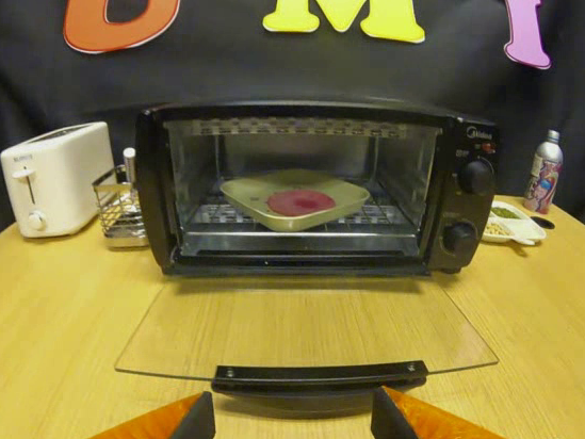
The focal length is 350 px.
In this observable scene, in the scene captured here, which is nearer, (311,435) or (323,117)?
(311,435)

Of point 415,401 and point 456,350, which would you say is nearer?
point 415,401

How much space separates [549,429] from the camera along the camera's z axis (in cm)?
15.2

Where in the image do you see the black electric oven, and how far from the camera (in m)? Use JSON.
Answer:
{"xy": [461, 173], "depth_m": 0.277}

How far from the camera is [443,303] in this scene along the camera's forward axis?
305 mm

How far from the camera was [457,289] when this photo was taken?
12.87 inches

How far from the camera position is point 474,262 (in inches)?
14.75

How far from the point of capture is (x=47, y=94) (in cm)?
54.5

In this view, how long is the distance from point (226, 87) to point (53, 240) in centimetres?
42.6

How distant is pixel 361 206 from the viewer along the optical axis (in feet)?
1.211

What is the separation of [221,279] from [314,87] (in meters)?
0.459

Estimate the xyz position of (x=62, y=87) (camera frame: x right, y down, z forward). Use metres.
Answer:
(-0.481, -0.332, 0.547)

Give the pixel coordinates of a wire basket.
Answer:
(117, 205)

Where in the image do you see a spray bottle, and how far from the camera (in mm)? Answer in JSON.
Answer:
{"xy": [543, 171], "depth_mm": 499}

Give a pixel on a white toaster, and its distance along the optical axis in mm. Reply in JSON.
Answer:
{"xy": [50, 178], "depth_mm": 372}

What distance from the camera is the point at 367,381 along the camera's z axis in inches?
7.44

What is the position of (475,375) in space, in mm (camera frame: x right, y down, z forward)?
(148, 138, 217)

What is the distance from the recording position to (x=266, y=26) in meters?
0.555

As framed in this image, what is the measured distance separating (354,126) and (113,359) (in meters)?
0.297

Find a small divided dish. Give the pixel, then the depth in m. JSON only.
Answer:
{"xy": [512, 227], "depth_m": 0.435}

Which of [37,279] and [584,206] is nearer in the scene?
[37,279]

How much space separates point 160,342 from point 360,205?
0.257 meters
